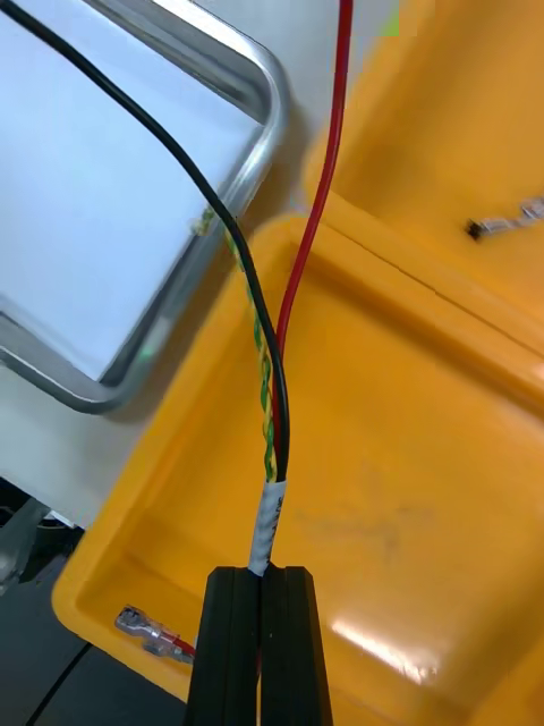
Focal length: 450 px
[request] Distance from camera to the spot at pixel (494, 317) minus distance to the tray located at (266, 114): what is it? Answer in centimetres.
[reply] -3.9 centimeters
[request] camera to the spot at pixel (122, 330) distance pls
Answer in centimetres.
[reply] 32.1 centimeters
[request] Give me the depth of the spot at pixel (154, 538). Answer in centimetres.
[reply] 35.0 centimeters
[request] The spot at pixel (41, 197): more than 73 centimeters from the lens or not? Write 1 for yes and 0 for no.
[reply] 0
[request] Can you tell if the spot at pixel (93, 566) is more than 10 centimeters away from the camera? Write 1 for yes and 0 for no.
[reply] 1
